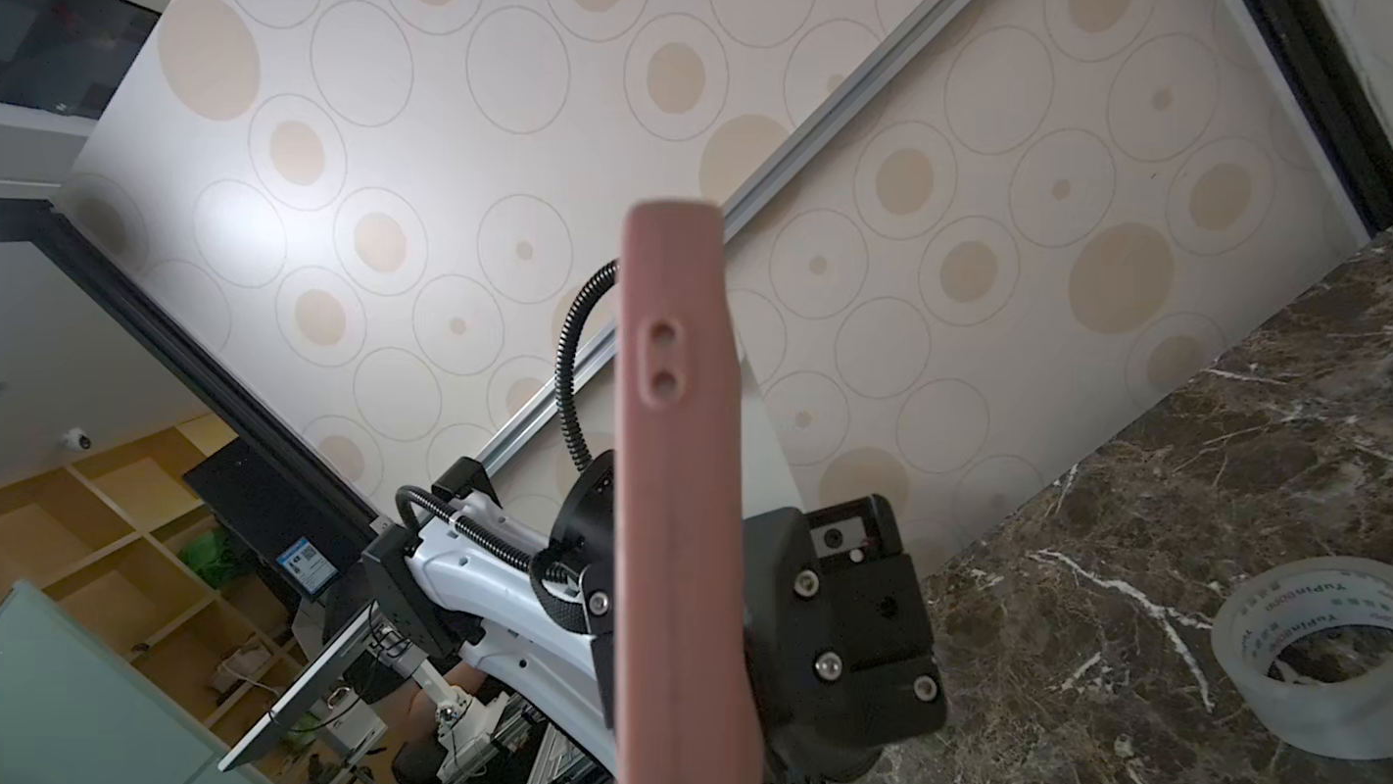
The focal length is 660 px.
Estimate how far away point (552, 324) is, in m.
0.731
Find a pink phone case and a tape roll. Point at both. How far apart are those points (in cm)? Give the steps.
Pink phone case: pixel (684, 695), depth: about 6.6 cm
Tape roll: pixel (1375, 715), depth: about 33.3 cm
Difference across the image: about 36.1 cm
Depth difference = 33.3 - 6.6 = 26.7 cm
Distance = sqrt(difference across the image^2 + depth difference^2) = sqrt(36.1^2 + 26.7^2) = 44.9 cm
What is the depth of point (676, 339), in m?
0.073
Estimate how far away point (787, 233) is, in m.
0.689
